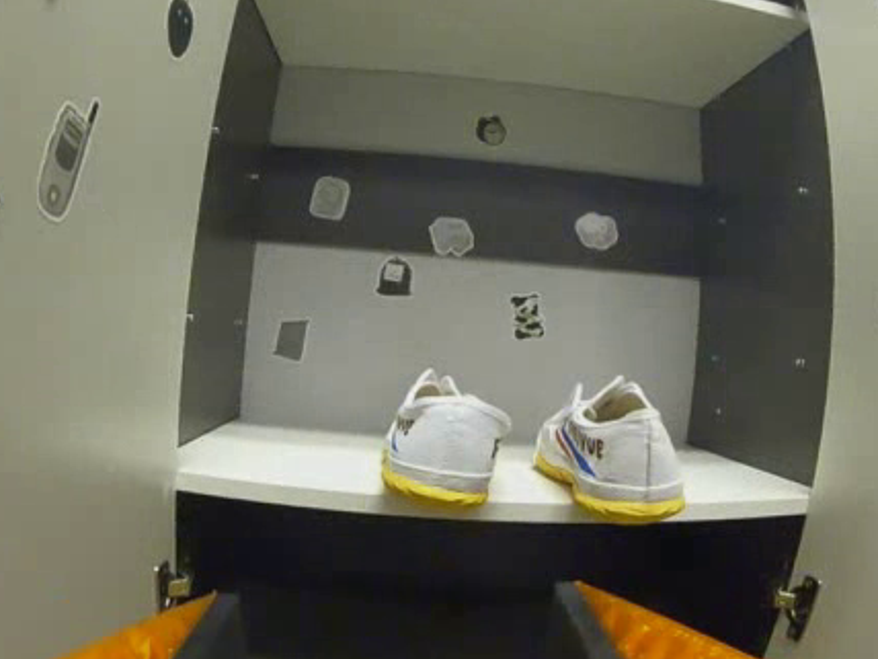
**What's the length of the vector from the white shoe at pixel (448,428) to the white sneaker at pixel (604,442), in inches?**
Approx. 3.8 in

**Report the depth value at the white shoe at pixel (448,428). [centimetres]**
Approx. 38.6 cm

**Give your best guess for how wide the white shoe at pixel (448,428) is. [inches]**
Approx. 2.7 in

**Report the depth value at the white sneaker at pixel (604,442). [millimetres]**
Approx. 378 mm

